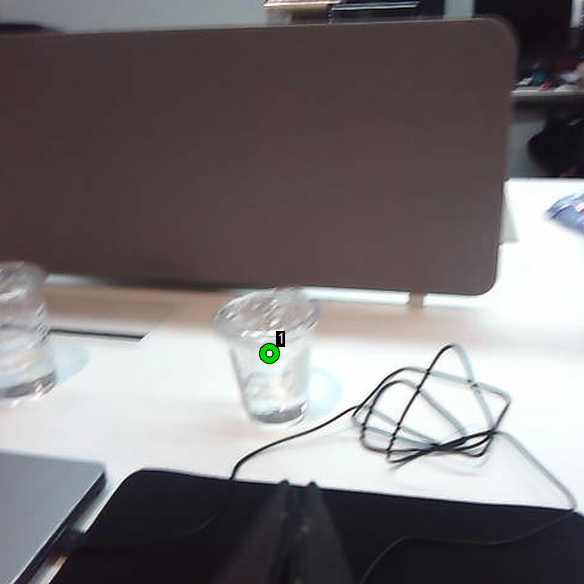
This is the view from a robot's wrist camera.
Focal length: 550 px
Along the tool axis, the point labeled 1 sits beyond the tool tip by 11.9 inches.
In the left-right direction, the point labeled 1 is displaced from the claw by 2.6 inches to the left.
